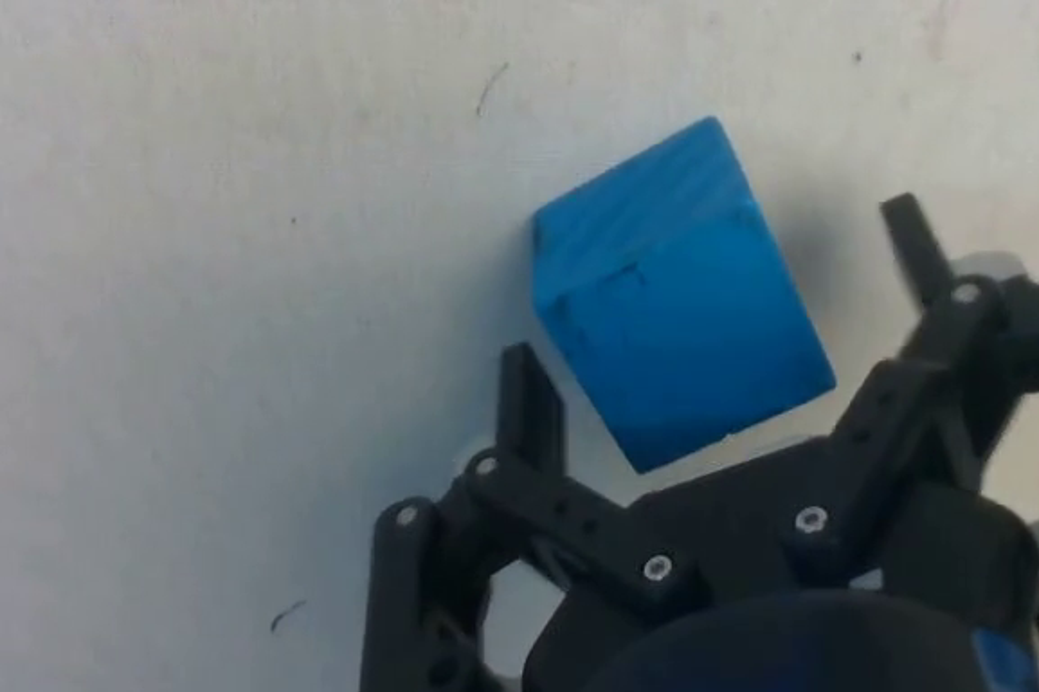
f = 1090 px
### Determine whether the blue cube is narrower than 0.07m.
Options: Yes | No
Yes

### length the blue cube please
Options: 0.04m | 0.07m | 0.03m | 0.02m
0.07m

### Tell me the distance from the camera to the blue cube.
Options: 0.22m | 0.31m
0.22m

